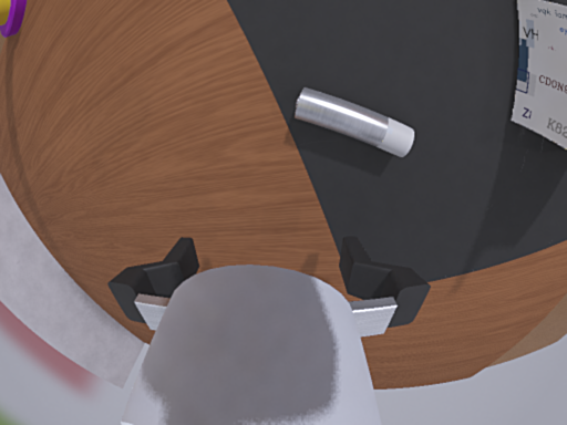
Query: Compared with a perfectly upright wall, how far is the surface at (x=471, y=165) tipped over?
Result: Approx. 90 deg.
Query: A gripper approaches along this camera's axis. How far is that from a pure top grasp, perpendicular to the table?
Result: Approx. 40 deg.
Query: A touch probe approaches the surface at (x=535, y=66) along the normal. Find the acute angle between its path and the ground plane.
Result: Approx. 33 deg.
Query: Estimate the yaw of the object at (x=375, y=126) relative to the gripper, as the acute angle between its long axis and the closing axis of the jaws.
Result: Approx. 14 deg.
